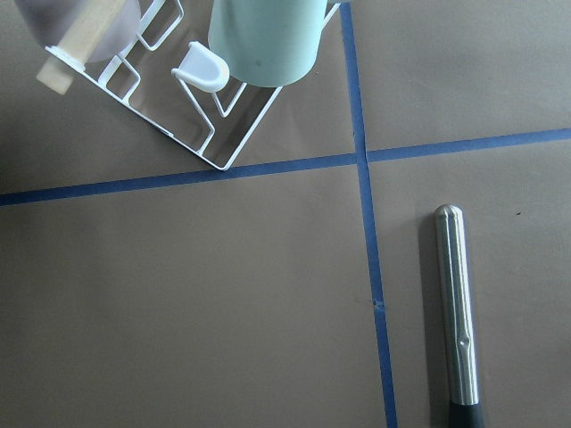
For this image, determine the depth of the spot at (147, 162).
36.2 centimetres
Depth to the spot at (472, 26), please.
36.7 centimetres
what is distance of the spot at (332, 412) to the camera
37.3 centimetres
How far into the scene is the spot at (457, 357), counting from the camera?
35.6 centimetres
